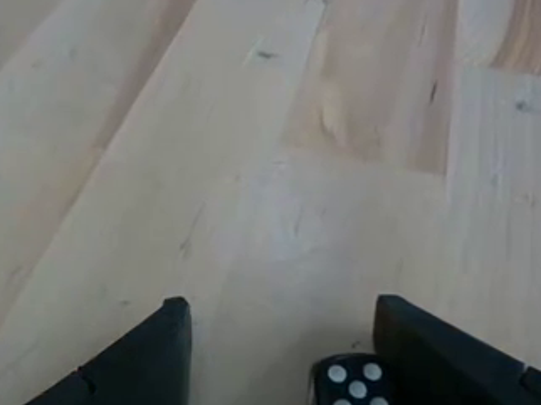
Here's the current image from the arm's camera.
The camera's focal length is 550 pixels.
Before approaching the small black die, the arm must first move 0.8 cm right and 0.2 cm down.
